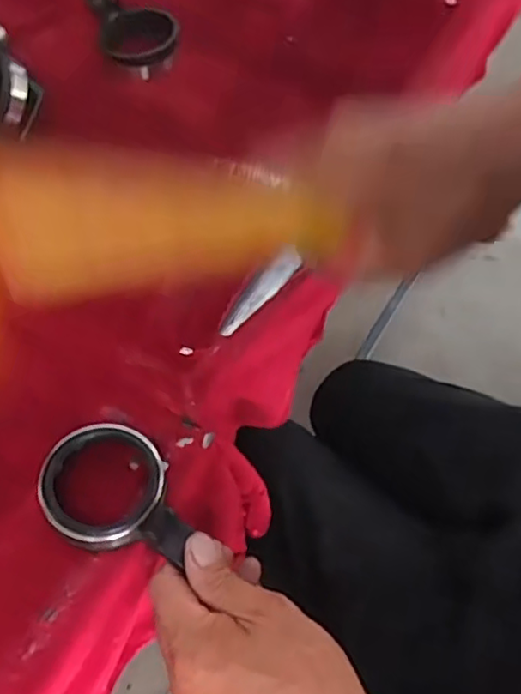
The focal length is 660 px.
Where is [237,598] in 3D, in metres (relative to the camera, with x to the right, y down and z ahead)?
(-0.012, 0.133, 0.342)

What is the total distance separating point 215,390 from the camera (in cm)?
44.5

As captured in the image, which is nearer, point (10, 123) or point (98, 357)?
point (98, 357)

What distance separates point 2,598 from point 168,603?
0.09 m

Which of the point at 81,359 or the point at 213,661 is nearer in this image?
the point at 213,661

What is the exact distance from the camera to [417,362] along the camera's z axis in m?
1.24

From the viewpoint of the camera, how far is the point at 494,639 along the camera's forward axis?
425 mm

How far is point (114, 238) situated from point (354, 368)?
0.51 metres

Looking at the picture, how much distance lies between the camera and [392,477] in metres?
0.64

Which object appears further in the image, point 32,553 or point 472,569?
point 472,569

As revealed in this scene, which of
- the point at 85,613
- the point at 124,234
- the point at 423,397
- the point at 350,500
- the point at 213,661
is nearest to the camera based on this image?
the point at 124,234

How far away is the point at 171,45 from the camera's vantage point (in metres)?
0.61

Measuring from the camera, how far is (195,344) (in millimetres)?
442

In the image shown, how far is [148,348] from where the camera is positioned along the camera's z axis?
435 millimetres

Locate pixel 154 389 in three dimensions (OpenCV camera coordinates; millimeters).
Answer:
(-69, 28, 428)

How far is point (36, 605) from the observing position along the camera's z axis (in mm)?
346

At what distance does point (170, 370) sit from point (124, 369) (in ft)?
0.10

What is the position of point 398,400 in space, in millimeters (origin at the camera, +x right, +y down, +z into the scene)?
(143, 57, 699)

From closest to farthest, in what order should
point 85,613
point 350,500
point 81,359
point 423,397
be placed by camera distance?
point 85,613, point 81,359, point 350,500, point 423,397

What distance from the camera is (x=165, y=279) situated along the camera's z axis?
0.31 meters

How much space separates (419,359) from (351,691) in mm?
965

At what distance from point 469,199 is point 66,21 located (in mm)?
554

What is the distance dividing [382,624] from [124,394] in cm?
23.9
